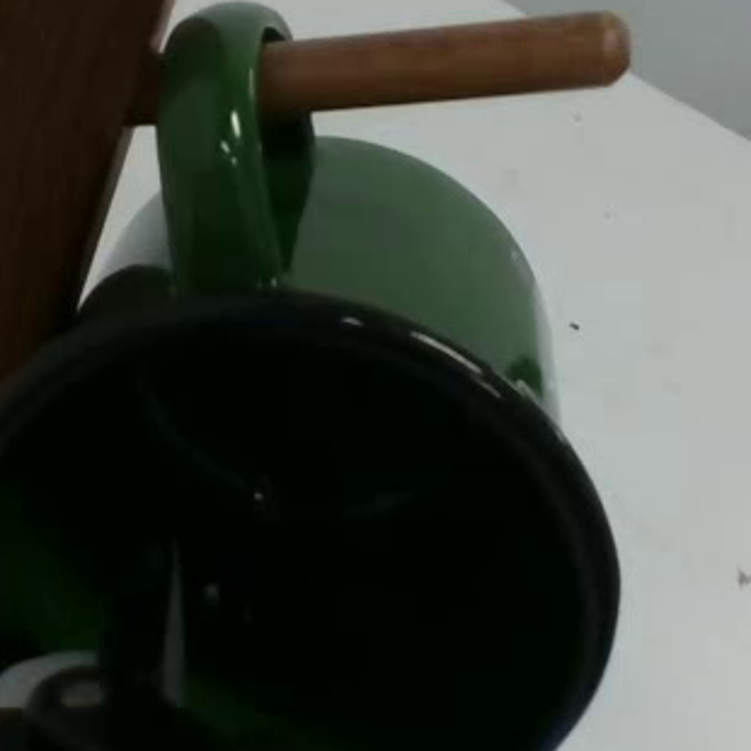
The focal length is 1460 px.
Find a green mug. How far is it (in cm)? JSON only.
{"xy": [289, 488], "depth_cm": 25.1}
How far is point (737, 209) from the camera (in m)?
0.574
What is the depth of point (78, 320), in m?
0.210
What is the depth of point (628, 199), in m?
0.549
